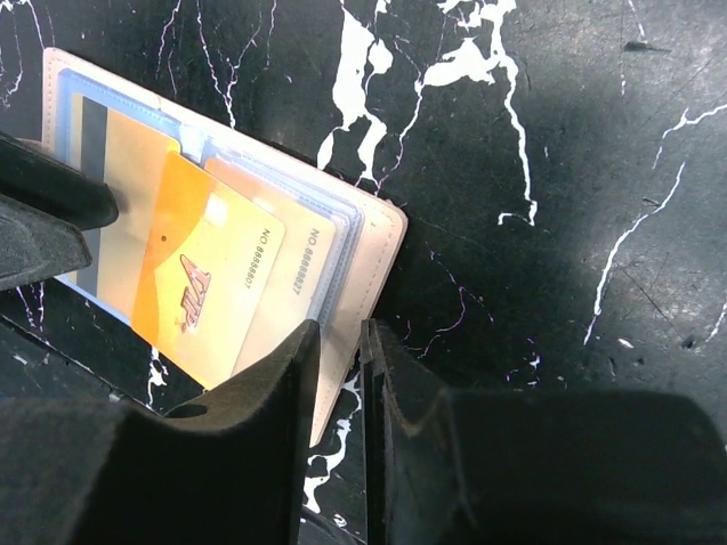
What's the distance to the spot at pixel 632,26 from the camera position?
10.4 centimetres.
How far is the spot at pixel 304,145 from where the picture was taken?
14.6 centimetres.
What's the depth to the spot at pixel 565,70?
11.2 centimetres.
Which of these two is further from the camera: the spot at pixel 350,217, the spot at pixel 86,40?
The spot at pixel 86,40.
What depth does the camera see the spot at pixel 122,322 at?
21.3 centimetres.
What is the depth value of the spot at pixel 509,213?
12.8 centimetres.
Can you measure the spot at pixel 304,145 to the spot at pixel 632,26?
9.4 centimetres.
